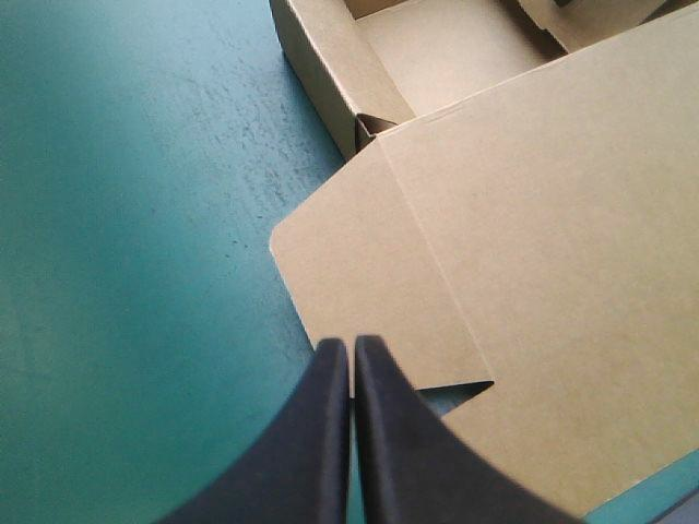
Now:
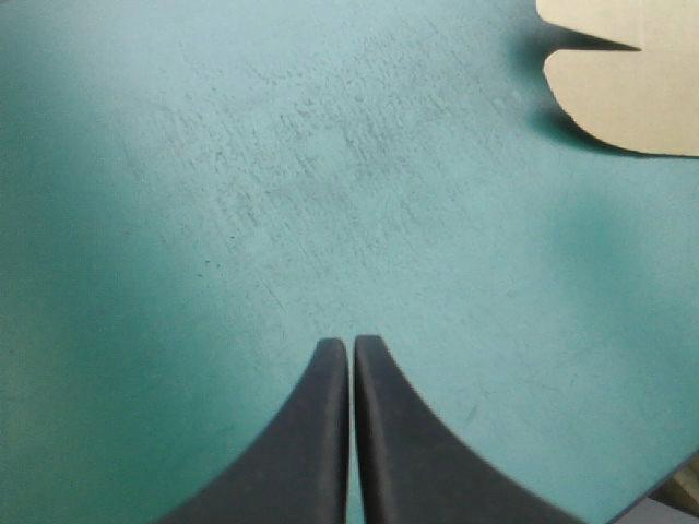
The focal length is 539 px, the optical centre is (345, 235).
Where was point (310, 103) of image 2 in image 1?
hidden
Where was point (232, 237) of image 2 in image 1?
[259, 217]
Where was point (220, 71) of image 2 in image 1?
[247, 41]
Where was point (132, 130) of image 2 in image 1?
[158, 103]
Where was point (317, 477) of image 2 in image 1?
on the gripper
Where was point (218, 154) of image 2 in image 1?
[246, 129]
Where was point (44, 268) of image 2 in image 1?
[71, 244]
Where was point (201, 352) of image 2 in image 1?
[229, 334]
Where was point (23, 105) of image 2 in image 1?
[47, 75]
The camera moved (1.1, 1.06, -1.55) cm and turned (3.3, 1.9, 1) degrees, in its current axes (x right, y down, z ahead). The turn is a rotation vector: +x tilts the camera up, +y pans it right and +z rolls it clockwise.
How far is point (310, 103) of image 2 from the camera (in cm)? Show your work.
Match in image 1: hidden, so can't triangulate
Estimated depth ≈ 54.8 cm
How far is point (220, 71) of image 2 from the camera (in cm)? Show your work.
Match in image 1: (247, 41)
Lens distortion: small
With the camera's turn undone = (247, 41) rotated by (-3.3, -1.9, -1) degrees = (227, 76)
Shift in x = 227 - 220 = 7 px, too small to triangulate
Estimated depth ≈ 57.1 cm
